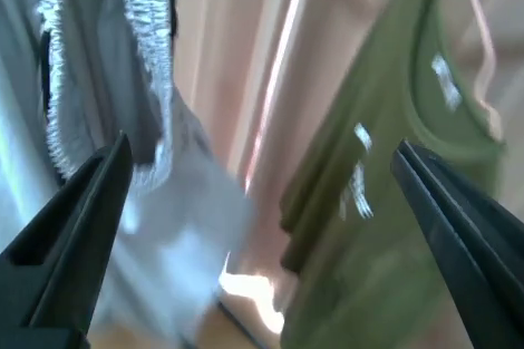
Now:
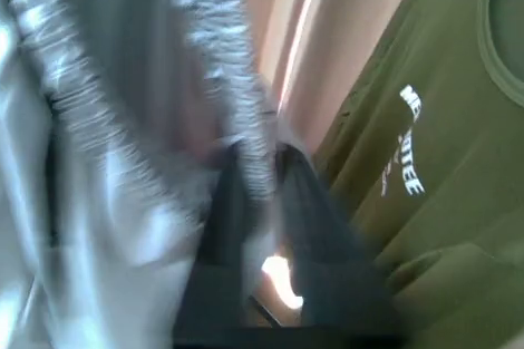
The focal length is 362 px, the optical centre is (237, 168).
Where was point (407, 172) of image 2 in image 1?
[356, 198]
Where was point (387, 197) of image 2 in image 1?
[347, 221]
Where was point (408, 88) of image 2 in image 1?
[359, 126]
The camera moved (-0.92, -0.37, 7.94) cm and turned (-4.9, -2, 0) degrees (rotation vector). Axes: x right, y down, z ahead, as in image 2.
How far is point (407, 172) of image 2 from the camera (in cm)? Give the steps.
Match in image 1: (356, 198)
Lens distortion: small
With the camera's turn undone = (356, 198) rotated by (4.9, 2, 0) degrees = (370, 167)
Parallax in x = 370 - 407 = -37 px
Pixels from centre = 370 - 237 = 133 px
Depth = (focal length × move right - pixels from centre × move ahead) / parallax = (362 × (-0.92) - 133 × 7.94) / (-37) = (-333.04 - 1056.02) / (-37) = -1389.06 / (-37) = 37.5 cm
